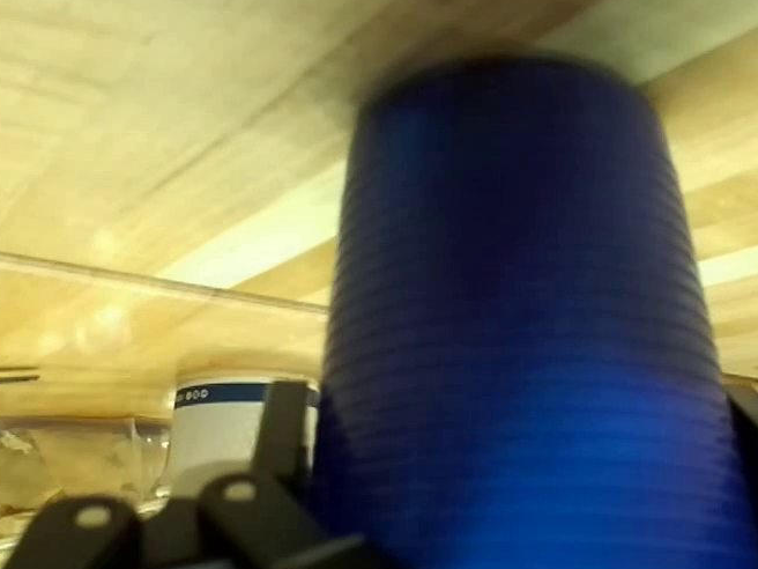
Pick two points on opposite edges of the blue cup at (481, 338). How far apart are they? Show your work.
Actual size ≈ 6.5 cm
Endpoints: (328, 334), (714, 345)
Apparent size = √((714 − 328)² + (345 − 334)²) = 386 px
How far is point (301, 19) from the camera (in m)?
0.138
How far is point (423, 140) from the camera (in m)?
0.150
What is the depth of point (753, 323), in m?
0.342
